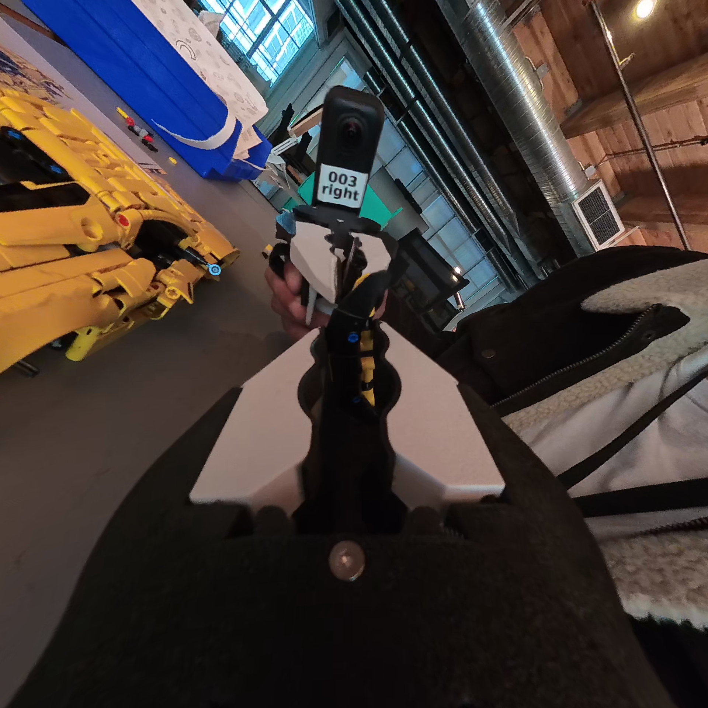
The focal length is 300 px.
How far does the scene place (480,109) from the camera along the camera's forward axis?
4277 mm

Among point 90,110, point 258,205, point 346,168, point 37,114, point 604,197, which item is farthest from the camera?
point 604,197

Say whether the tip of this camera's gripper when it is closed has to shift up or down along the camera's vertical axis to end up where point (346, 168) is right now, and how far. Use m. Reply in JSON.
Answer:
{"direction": "up", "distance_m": 0.136}

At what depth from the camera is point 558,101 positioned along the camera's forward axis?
324.2 cm

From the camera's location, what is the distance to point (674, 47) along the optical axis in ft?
7.527

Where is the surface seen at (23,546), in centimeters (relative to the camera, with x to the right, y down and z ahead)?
(-10.7, 6.3, 9.7)

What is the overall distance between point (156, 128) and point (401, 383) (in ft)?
1.866

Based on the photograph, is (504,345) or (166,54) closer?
(504,345)

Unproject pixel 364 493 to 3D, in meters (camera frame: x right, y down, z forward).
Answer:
(0.008, 0.105, 0.222)

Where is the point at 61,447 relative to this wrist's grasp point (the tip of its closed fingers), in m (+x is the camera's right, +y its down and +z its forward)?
(-0.118, 0.052, -0.033)

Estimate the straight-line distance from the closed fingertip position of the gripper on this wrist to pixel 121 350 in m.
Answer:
0.133

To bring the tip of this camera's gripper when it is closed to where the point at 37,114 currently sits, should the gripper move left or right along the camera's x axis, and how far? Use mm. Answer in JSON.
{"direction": "left", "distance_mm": 142}

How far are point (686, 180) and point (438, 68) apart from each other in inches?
136.37

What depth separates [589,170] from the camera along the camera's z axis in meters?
3.475

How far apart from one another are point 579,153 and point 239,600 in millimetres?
4940

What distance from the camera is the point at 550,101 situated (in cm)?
325.5

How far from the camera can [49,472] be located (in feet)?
0.369

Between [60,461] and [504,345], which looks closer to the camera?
[60,461]

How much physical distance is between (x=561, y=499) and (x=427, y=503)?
28mm

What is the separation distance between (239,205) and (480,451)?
0.587m

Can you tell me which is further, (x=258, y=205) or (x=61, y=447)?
(x=258, y=205)

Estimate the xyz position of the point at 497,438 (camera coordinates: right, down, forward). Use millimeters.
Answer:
(37, 22, 76)

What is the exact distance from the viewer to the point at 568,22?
2.758 meters

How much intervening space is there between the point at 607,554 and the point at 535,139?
410.1cm

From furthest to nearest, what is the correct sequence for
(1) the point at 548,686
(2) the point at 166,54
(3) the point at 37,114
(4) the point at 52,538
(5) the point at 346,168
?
(2) the point at 166,54
(5) the point at 346,168
(3) the point at 37,114
(4) the point at 52,538
(1) the point at 548,686

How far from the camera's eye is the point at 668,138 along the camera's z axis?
2.751 m

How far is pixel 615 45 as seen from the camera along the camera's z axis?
8.409 feet
